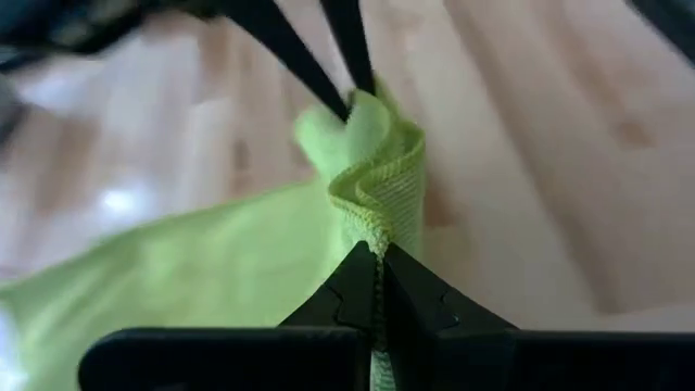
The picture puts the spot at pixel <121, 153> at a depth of 30cm.
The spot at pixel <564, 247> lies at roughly 16cm from the camera.
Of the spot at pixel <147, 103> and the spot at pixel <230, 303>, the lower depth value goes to the spot at pixel <230, 303>.
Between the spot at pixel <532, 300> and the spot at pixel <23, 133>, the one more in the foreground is the spot at pixel <532, 300>.
